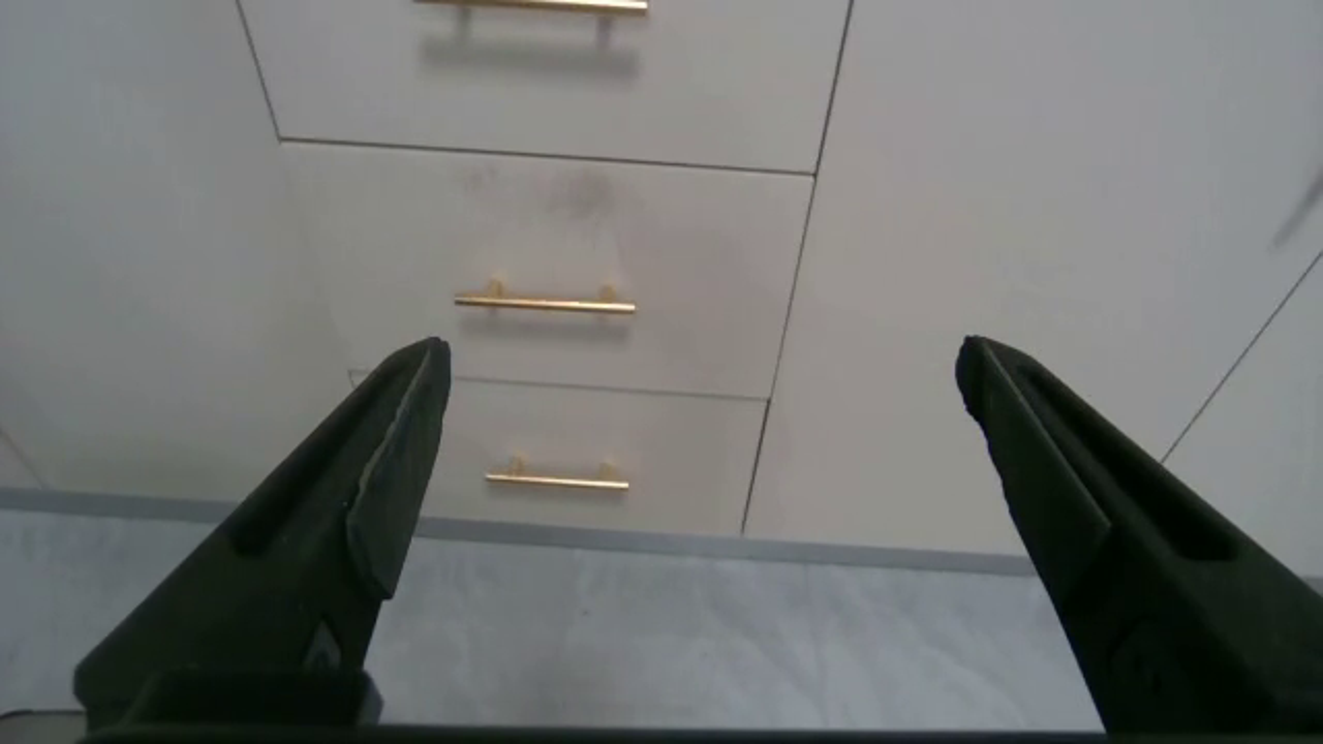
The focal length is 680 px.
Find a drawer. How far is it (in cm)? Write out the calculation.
Location: (691, 85)
Endpoints: (267, 85), (832, 85)
Span in the image = 832 - 267 = 565 px
Real span: about 39.4 cm
Distance = focal length * real span / span in the image = 680 * 39.4 / 565 = 47.4 cm
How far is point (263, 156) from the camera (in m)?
0.508
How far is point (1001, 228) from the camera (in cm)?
53.4
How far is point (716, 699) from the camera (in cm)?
67.1
